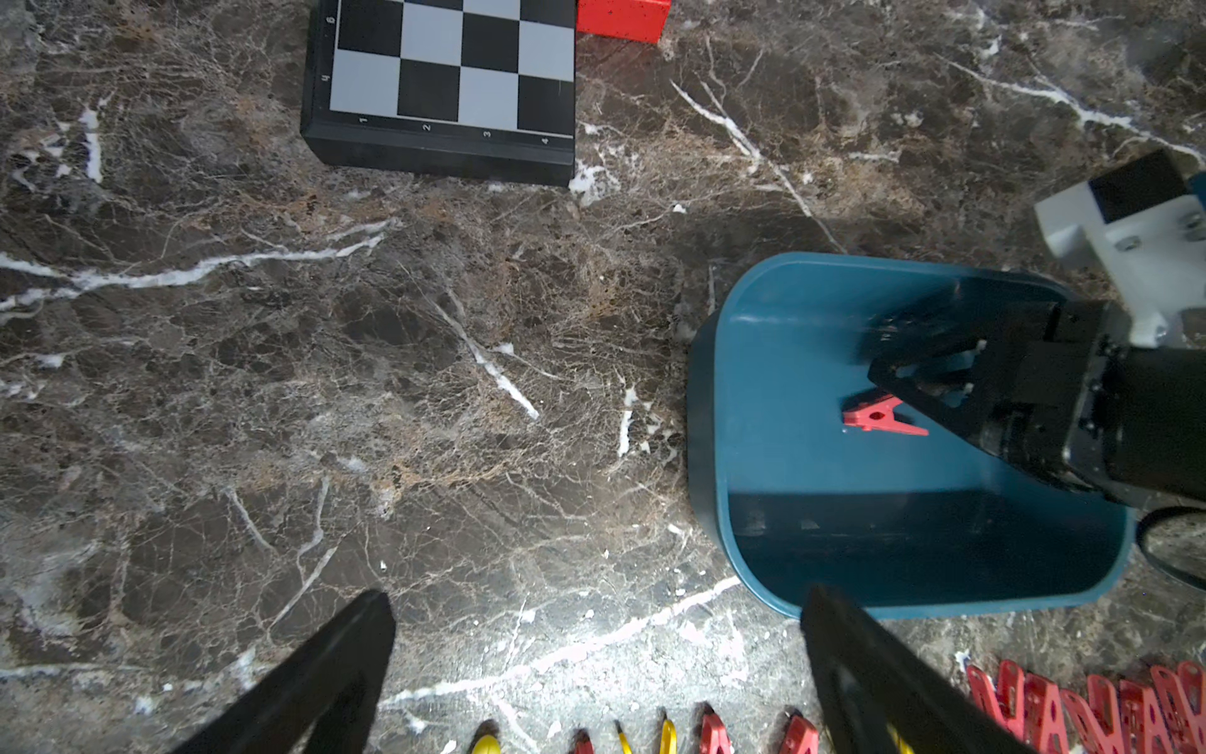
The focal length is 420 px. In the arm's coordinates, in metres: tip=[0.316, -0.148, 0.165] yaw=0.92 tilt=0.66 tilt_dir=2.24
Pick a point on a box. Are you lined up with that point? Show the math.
Box: pixel (784, 313)
Spot straight below the gripper: (543, 507)
Gap right in the picture ≈ 0.153 m
Gap up in the picture ≈ 0.111 m
Picture right, in the arm's axes = (cos(yaw), sin(yaw)) = (cos(0.92), sin(0.92)) = (0.606, 0.796)
Picture up, in the arm's axes = (-sin(yaw), cos(yaw)) = (-0.796, 0.606)
Move = gap right * picture right + gap up * picture up = 0.153 * (0.606, 0.796) + 0.111 * (-0.796, 0.606) = (0.004, 0.189) m
Target = tip + move = (0.316, -0.148) + (0.004, 0.189) = (0.320, 0.041) m
Length of the move = sqrt(0.004^2 + 0.189^2) = 0.189 m
Lined up (within 0.02 m)? 0.189 >= 0.02, so no
